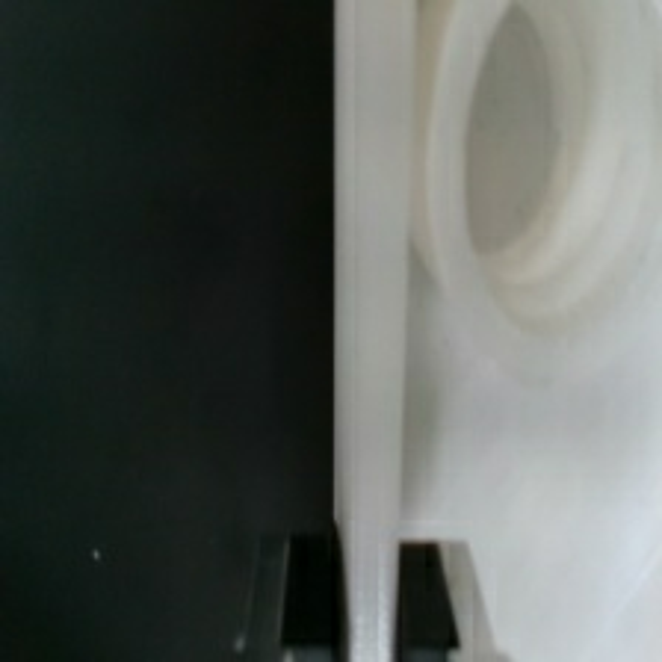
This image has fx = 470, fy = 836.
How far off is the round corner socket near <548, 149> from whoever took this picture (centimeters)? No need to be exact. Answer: Somewhere near 11 centimeters.
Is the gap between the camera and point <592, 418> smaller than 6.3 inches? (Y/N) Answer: Y.
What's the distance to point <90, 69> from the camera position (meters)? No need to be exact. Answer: Point <90, 69> sits about 0.11 meters away.
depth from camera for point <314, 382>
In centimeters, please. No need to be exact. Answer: The depth is 12 centimeters.
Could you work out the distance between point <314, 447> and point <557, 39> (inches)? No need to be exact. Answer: The distance is about 3 inches.
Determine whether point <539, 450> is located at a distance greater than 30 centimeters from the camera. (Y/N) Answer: N.
